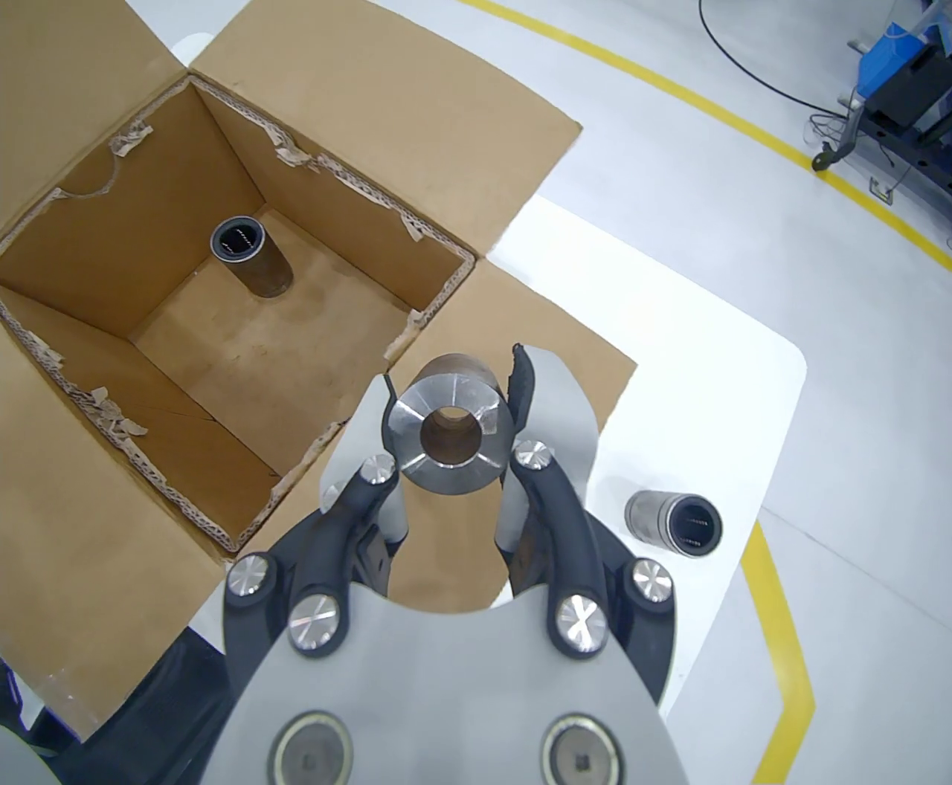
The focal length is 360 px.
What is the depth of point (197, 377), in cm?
35.6
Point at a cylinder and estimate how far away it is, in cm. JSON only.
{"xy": [242, 244], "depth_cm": 34.7}
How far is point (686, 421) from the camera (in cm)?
37.7
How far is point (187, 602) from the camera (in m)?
0.177
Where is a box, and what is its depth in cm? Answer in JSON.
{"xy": [169, 407], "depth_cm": 29.4}
